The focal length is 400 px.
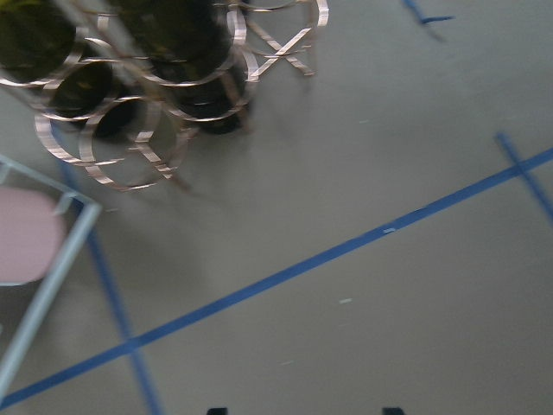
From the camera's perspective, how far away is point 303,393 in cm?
34.6

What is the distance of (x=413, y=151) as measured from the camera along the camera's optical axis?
1.266 ft

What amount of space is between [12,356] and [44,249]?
0.14m

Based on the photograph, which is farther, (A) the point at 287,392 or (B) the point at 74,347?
(B) the point at 74,347

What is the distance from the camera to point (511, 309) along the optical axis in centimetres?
34.7

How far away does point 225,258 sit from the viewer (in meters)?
0.38

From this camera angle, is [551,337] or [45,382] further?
[45,382]

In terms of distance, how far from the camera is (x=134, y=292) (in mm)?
378

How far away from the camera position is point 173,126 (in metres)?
0.41

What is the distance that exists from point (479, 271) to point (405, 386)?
0.393 feet

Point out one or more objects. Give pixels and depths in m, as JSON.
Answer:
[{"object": "wine rack", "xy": [138, 104], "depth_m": 0.418}]

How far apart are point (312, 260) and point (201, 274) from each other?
104 millimetres

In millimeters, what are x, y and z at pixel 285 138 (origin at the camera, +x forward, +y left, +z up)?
(400, -9, 71)

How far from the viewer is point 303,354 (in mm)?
353

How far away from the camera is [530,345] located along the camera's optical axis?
1.112 feet

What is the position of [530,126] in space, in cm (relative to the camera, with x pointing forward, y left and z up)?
(38.2, -24.1, 7.9)

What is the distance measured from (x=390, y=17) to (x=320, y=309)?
0.31m
